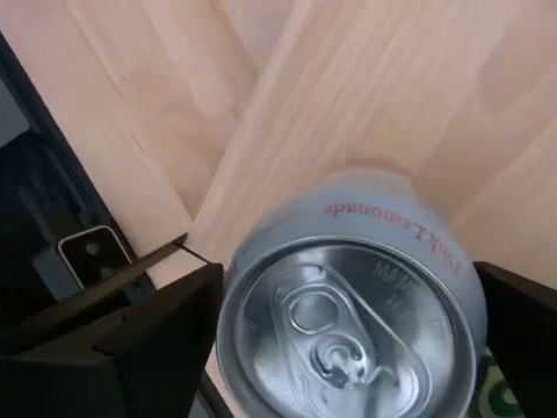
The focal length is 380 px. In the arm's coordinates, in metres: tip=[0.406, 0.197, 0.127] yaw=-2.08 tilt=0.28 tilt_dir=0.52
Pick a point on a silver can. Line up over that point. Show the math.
Silver can: at (352, 308)
Spot straight below the gripper: (352, 274)
Gap right in the picture ≈ 0.003 m
Gap up in the picture ≈ 0.002 m
Picture right, in the arm's axes = (cos(yaw), sin(yaw)) = (cos(-2.08), sin(-2.08)) = (-0.487, -0.873)
Picture up, in the arm's axes = (-sin(yaw), cos(yaw)) = (0.873, -0.487)
Move = gap right * picture right + gap up * picture up = 0.003 * (-0.487, -0.873) + 0.002 * (0.873, -0.487) = (0.000, -0.004) m
New position = tip + move = (0.406, 0.197) + (0.000, -0.004) = (0.406, 0.193) m
Length of the move = sqrt(0.000^2 + (-0.004)^2) = 0.004 m
Lined up already (within 0.02 m)? 0.004 < 0.02, so yes
